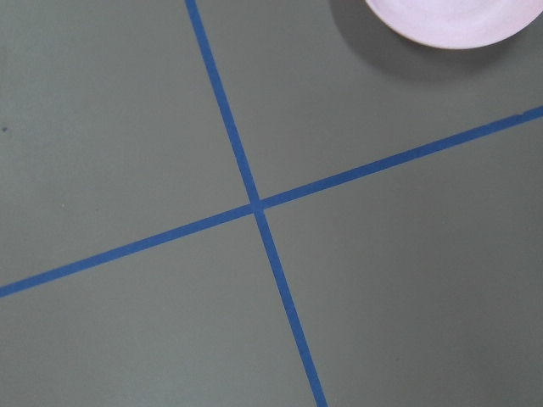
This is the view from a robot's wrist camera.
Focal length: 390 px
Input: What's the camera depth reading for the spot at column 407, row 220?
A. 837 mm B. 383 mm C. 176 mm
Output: B
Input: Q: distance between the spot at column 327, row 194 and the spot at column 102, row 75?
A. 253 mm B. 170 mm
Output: A
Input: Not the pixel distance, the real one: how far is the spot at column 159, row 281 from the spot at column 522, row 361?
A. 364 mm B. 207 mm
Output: A
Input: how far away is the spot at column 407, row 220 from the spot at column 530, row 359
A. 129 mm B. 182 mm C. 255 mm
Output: B
